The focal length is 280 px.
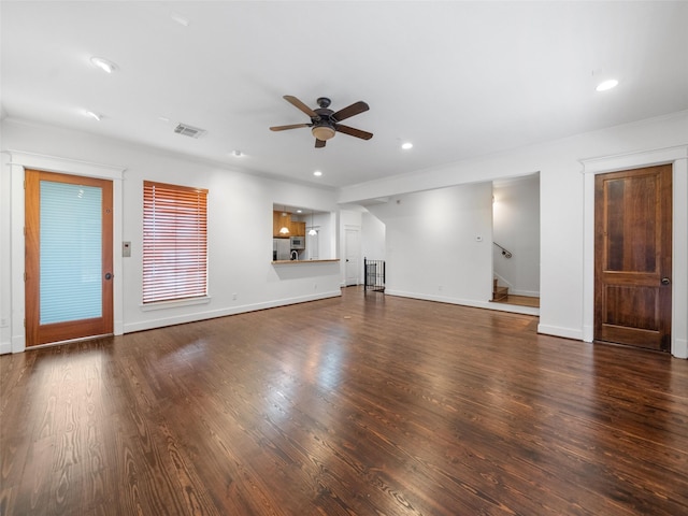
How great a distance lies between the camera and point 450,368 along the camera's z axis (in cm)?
307

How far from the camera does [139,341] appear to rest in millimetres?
3988

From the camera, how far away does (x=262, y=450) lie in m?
1.82

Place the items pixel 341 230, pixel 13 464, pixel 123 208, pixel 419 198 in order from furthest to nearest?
pixel 341 230 → pixel 419 198 → pixel 123 208 → pixel 13 464

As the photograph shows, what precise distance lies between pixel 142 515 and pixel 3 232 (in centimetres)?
409

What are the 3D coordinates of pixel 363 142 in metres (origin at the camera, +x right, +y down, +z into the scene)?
(0.29, -1.70, 4.13)

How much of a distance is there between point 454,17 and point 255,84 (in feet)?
5.85

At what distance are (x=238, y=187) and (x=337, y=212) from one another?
110 inches

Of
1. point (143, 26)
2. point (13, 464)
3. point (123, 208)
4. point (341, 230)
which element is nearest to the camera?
point (13, 464)

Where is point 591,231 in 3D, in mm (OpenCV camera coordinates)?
(3464, -368, 3916)

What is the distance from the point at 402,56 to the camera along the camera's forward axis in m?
2.29

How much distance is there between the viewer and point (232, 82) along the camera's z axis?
2662mm

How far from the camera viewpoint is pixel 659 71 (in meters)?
2.53

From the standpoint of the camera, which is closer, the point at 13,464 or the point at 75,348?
the point at 13,464

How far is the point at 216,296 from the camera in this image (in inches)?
211

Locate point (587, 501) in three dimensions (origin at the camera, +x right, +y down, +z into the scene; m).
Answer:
(1.25, 1.25, 1.44)

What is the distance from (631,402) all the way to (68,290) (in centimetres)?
646

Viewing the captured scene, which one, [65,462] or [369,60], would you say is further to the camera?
[369,60]

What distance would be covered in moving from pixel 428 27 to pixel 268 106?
182 centimetres

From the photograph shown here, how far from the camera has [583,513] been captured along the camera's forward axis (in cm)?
137

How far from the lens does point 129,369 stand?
3.05 m

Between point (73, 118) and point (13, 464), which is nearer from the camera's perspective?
point (13, 464)

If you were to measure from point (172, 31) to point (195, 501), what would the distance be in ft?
9.91
